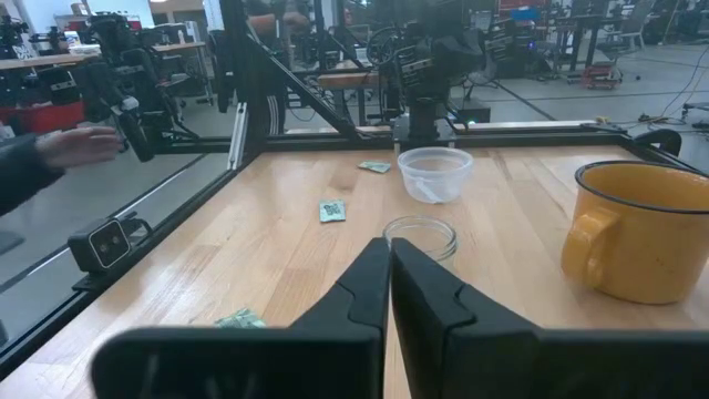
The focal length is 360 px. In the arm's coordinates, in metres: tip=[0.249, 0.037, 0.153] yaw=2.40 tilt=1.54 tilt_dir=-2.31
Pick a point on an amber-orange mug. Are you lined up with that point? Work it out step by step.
Amber-orange mug: at (636, 247)
Going straight down, the gripper lands: below the picture
Error right in the picture ≈ 0.203 m
Error up in the picture ≈ 0.150 m
Picture right, in the arm's axes = (cos(yaw), sin(yaw)) = (cos(2.40), sin(2.40)) = (-0.737, 0.675)
Picture up, in the arm's axes = (-sin(yaw), cos(yaw)) = (-0.675, -0.737)
Move = error right · picture right + error up · picture up = 0.203 · (-0.737, 0.675) + 0.150 · (-0.675, -0.737) = (-0.251, 0.026) m
New position = tip + move = (0.249, 0.037) + (-0.251, 0.026) = (-0.002, 0.063) m
Distance to move = √((-0.251)² + 0.026²) = 0.252 m
Lined up (within 0.02 m)? 0.252 ≥ 0.02, so no
